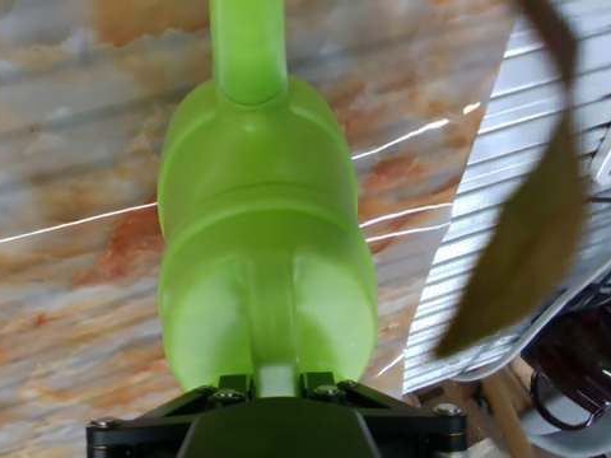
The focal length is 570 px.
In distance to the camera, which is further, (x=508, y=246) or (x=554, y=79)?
(x=508, y=246)

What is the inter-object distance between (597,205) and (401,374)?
15.10 inches

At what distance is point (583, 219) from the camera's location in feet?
2.41

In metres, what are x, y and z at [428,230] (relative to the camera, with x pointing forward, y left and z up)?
(0.616, -0.130, -0.002)

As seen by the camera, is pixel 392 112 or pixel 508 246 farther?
pixel 508 246

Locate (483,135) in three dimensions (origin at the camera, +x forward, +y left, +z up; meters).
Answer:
(0.527, -0.159, 0.084)

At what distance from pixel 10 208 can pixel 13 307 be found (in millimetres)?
114

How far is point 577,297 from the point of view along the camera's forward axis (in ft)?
2.85

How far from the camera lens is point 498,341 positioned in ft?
3.17

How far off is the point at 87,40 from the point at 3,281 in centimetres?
21.8

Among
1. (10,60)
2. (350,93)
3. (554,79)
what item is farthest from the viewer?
(554,79)

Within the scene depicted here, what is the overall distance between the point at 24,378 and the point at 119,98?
329mm

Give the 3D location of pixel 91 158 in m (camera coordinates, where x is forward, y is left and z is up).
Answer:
(0.383, 0.144, 0.048)

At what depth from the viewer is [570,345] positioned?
93.0 centimetres

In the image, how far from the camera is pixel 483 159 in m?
0.56

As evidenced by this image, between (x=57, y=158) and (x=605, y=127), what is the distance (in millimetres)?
518

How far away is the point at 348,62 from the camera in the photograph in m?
0.41

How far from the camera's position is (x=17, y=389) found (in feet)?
1.81

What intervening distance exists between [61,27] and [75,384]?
0.40 meters

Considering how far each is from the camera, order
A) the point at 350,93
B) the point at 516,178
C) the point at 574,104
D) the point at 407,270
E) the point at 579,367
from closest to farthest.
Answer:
the point at 350,93, the point at 574,104, the point at 516,178, the point at 407,270, the point at 579,367

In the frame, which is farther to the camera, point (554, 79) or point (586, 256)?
point (586, 256)

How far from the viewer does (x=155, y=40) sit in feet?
1.11

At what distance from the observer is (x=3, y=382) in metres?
0.54
